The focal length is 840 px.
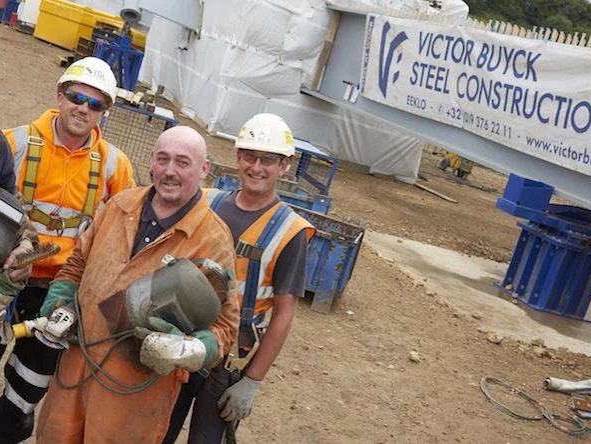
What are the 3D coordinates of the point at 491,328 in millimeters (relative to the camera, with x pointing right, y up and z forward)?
(2336, -1272, 10323)

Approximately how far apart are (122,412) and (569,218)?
942 centimetres

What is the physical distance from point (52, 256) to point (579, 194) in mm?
7707

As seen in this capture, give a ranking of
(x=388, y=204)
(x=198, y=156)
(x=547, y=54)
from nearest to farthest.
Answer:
1. (x=198, y=156)
2. (x=547, y=54)
3. (x=388, y=204)

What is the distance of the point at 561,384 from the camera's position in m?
8.66

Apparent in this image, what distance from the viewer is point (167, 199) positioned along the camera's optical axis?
3423 mm

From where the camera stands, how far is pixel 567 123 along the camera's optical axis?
10.3 m

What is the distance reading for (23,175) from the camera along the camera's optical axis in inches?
154

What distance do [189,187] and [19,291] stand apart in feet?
3.50

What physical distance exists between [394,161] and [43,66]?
29.7 ft

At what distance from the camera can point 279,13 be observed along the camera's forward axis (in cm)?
1810

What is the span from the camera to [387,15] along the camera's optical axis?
15.5 metres

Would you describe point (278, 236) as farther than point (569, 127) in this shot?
No

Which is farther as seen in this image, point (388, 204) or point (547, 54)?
point (388, 204)

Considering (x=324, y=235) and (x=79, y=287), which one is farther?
(x=324, y=235)

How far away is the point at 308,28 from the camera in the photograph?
60.0 feet

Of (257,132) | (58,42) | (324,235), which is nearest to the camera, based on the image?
(257,132)

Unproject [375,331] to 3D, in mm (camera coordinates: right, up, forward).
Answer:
(841, -1152, 8991)

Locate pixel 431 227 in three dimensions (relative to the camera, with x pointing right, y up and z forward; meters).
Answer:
(2.57, -0.10, 16.24)

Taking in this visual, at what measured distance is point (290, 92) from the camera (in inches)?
747

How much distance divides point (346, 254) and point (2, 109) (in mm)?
8244

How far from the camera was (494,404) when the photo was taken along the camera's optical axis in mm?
7896

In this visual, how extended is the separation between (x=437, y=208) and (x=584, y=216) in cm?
721
